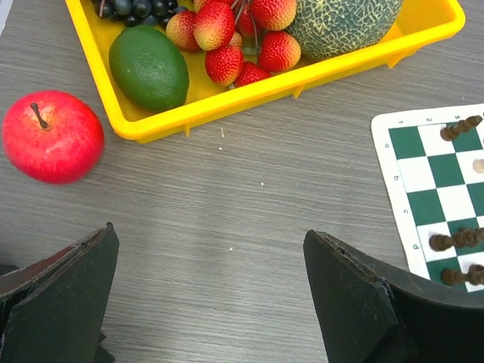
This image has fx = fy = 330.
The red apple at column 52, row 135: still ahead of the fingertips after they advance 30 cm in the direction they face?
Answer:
no
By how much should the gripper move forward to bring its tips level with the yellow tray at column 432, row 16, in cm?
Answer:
29 cm
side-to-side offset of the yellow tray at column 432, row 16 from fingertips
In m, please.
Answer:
0.23 m right
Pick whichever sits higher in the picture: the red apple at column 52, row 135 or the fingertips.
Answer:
the red apple at column 52, row 135
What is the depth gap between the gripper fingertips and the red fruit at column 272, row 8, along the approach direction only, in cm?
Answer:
22 cm
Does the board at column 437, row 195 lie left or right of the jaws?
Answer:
right
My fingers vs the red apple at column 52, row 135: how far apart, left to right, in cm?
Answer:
12 cm left
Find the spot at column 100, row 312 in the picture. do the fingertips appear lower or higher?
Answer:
higher
